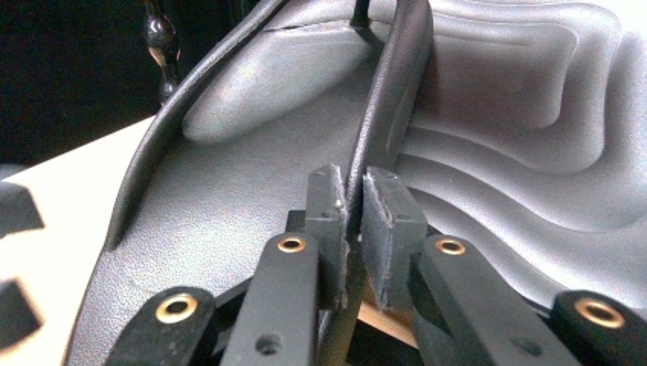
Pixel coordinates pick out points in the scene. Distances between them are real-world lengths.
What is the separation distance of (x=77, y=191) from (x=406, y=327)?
1.152 ft

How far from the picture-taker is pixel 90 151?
416mm

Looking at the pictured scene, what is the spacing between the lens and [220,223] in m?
0.150

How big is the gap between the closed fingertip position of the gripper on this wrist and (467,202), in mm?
69

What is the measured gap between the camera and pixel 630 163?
0.144 metres

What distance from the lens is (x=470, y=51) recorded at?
197 mm

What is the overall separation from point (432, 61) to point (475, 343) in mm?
183

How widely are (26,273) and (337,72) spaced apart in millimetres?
287

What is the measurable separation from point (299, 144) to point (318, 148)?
0.41 inches

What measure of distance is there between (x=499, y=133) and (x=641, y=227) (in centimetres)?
6.7

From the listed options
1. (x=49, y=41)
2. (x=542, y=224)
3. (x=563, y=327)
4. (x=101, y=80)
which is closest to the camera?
(x=563, y=327)

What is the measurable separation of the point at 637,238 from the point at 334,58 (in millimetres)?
161

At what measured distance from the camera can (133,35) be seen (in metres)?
1.093

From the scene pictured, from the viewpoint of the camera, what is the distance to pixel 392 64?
13.4 cm

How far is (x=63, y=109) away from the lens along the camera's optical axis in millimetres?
1017

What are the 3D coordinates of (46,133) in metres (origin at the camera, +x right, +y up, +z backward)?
(-0.848, 0.151, -1.010)

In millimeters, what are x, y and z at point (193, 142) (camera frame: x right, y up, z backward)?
(-70, 22, -178)

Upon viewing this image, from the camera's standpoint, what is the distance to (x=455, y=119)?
0.177 metres

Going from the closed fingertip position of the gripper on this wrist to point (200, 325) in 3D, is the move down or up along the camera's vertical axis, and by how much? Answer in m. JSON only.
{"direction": "down", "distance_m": 0.017}

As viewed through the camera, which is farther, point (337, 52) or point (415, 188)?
point (337, 52)

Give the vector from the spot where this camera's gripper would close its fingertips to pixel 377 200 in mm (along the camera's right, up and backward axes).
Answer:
(6, 2, 24)

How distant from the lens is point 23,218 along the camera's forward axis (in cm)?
10.6

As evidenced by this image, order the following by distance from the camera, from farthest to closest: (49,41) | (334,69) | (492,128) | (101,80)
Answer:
1. (101,80)
2. (49,41)
3. (334,69)
4. (492,128)

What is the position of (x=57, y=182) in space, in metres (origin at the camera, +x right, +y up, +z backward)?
(-0.291, 0.000, -0.361)

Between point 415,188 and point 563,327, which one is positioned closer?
point 563,327

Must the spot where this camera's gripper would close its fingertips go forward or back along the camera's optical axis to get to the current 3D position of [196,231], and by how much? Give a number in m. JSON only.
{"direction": "forward", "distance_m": 0.036}

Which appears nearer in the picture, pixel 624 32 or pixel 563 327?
pixel 563 327
